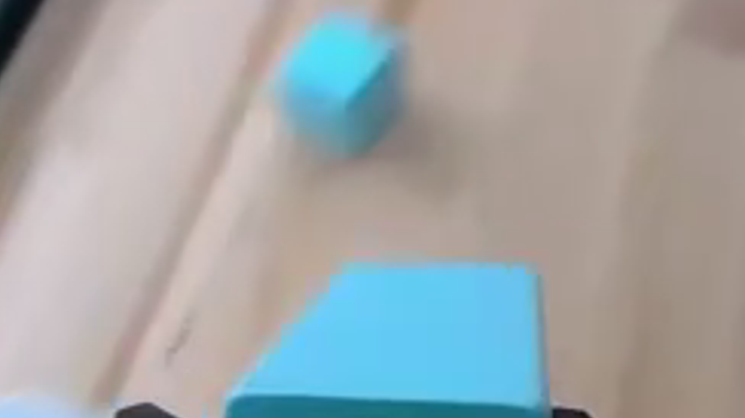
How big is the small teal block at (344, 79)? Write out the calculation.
Real span ≈ 4.2 cm
Edge pixels: (314, 140), (372, 26)
Apparent span = sqrt((372 - 314)^2 + (140 - 26)^2) = 128 px
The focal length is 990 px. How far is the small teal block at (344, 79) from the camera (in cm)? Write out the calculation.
Distance from the camera = focal length * real span / apparent span = 990 * 4.2 / 128 = 32.5 cm
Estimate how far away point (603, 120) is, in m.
0.335
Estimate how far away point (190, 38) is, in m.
0.363
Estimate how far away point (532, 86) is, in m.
0.342
